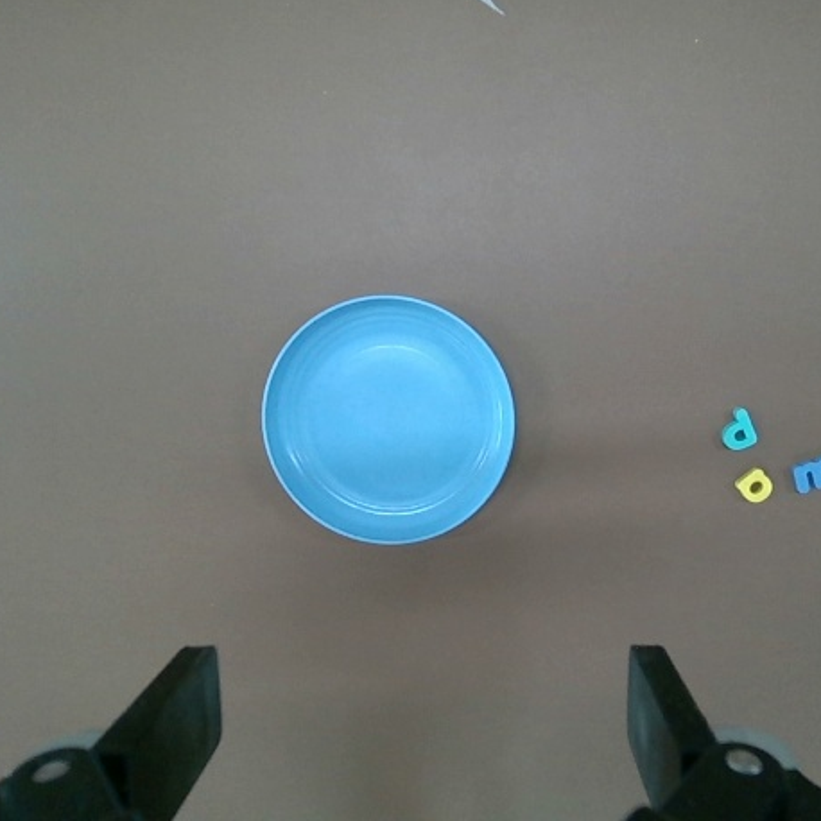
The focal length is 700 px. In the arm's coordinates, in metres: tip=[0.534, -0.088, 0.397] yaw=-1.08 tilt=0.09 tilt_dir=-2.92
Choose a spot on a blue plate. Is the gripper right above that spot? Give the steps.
Blue plate: at (391, 420)
Where the gripper would land: (468, 390)
Error right in the picture ≈ -0.062 m
Error up in the picture ≈ -0.023 m
Picture right, in the arm's axes = (cos(yaw), sin(yaw)) = (cos(-1.08), sin(-1.08)) = (0.471, -0.882)
Picture up, in the arm's axes = (-sin(yaw), cos(yaw)) = (0.882, 0.471)
Move = error right × picture right + error up × picture up = -0.062 × (0.471, -0.882) + (-0.023) × (0.882, 0.471) = (-0.049, 0.044) m
Target = tip + move = (0.534, -0.088) + (-0.049, 0.044) = (0.485, -0.044) m
Length of the move = √((-0.049)² + 0.044²) = 0.066 m
Lined up (within 0.02 m)? 0.066 ≥ 0.02, so no
